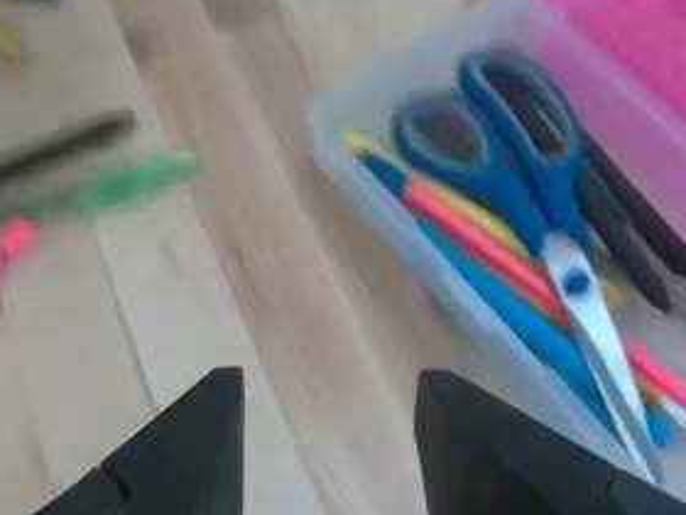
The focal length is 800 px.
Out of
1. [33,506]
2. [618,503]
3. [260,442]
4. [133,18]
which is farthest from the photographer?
[133,18]

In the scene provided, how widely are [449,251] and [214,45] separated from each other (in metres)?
0.155

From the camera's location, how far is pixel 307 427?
30.2 cm

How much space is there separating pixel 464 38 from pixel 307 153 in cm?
9.0

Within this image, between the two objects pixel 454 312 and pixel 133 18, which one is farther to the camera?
pixel 133 18

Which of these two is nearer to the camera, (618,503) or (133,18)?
(618,503)

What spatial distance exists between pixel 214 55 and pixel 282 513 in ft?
0.715

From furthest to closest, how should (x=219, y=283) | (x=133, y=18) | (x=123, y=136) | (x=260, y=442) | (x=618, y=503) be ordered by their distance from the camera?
(x=133, y=18), (x=123, y=136), (x=219, y=283), (x=260, y=442), (x=618, y=503)

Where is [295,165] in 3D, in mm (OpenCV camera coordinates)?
(-22, -41, 359)

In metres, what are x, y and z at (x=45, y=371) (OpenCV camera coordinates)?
(-0.114, 0.044, 0.294)

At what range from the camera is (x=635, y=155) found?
14.64 inches

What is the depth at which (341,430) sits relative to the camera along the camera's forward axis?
30.4cm

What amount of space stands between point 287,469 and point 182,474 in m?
0.229

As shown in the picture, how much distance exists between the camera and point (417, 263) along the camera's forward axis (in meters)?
0.322

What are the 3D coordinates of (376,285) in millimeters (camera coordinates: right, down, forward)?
(13, 12, 337)

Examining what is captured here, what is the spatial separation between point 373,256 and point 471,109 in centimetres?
8.0

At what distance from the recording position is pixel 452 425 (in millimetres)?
92

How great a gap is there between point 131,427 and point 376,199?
13.0 centimetres

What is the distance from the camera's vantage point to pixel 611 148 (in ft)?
1.238

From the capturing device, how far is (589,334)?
0.318 meters

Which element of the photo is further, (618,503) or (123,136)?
(123,136)

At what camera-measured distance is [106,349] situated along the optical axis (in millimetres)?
302

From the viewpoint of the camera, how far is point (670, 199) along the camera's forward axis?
368 mm
